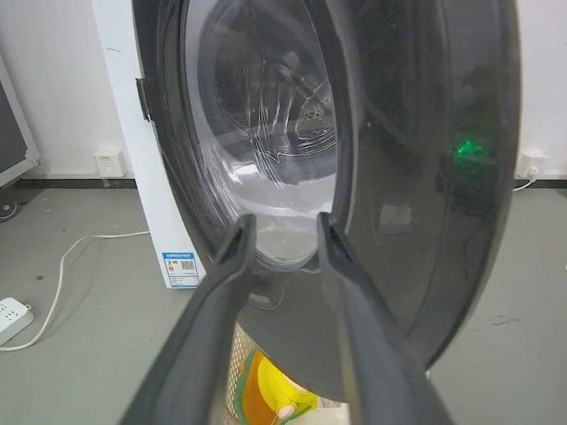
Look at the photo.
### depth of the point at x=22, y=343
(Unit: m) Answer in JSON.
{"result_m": 0.615}

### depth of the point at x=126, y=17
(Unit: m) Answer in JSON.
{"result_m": 0.393}

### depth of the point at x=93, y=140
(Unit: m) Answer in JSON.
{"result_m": 1.080}

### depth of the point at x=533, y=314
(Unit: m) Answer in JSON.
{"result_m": 0.659}

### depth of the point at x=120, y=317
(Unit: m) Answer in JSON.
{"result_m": 0.669}

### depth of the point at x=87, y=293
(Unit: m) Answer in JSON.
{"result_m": 0.732}

